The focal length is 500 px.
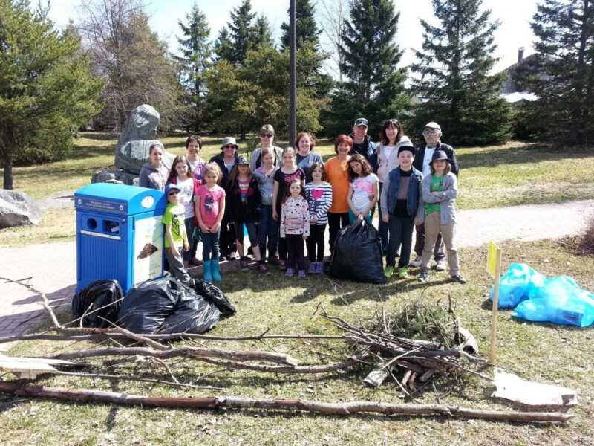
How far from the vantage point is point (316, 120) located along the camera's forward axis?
79.0 ft

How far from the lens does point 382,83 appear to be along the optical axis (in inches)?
1085

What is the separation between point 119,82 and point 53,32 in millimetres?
7788

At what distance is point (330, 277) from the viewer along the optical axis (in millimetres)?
6285

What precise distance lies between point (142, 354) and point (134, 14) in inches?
1115

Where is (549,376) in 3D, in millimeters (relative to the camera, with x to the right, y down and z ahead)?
(1965, 1195, 3889)

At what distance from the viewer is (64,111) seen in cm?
1811

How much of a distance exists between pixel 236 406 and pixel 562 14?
2493cm

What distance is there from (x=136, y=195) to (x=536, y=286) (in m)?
4.31

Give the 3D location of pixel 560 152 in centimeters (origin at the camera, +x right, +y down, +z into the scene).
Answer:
(1082, -288, 2044)

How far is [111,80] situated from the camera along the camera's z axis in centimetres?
2573

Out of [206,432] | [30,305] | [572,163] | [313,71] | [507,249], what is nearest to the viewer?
[206,432]

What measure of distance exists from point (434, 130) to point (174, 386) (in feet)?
14.4

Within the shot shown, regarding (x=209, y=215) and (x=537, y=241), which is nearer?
(x=209, y=215)

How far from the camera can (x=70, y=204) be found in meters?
14.1

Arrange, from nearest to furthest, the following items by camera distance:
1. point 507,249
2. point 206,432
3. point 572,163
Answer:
point 206,432 → point 507,249 → point 572,163

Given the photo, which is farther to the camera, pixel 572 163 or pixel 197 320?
pixel 572 163

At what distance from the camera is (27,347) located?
447cm

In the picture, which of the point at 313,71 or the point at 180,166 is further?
the point at 313,71

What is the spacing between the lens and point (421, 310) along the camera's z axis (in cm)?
409

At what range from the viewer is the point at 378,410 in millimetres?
3328

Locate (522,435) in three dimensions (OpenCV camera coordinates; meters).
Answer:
(1.42, 1.34, 3.14)

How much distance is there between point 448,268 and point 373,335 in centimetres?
317
